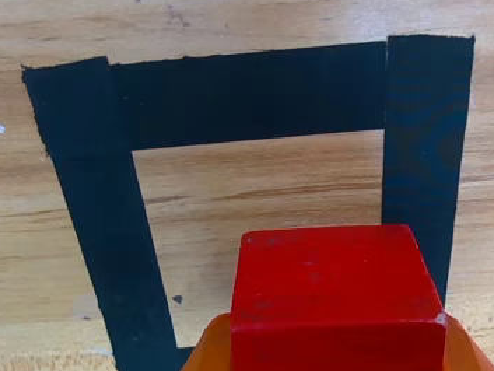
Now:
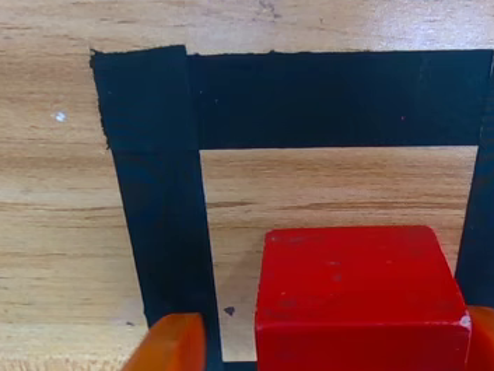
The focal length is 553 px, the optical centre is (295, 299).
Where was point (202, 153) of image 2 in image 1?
[134, 154]
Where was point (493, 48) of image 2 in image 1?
[384, 39]
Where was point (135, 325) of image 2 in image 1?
[91, 319]
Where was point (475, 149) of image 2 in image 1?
[381, 132]
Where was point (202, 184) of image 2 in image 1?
[138, 182]
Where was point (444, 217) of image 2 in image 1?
[362, 197]
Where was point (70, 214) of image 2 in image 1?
[20, 219]
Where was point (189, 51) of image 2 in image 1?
[111, 61]
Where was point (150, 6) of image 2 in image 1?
[71, 23]
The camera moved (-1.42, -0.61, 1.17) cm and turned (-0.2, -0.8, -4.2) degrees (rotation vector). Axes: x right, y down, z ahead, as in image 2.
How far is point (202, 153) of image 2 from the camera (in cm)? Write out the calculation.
In image 1: (134, 154)
Lens distortion: small
Corrected for the turn = (134, 154) rotated by (0.2, 0.8, 4.2) degrees = (153, 141)
Parallax in x = 153 − 202 = -49 px
Pixels from centre = 153 − 295 = -142 px
Depth = (focal length × move right − pixels from centre × move ahead) / parallax = (553 × (-1.42) − (-142) × 1.17) / (-49) = (-785.26 − (-166.14)) / (-49) = -619.12 / (-49) = 12.6 cm
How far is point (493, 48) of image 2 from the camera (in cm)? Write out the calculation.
In image 1: (384, 39)
Lens distortion: small
Corrected for the turn = (384, 39) rotated by (0.2, 0.8, 4.2) degrees = (411, 43)
Parallax in x = 411 − 493 = -82 px
Pixels from centre = 411 − 295 = 116 px
Depth = (focal length × move right − pixels from centre × move ahead) / parallax = (553 × (-1.42) − 116 × 1.17) / (-82) = (-785.26 − 135.72) / (-82) = -920.98 / (-82) = 11.2 cm
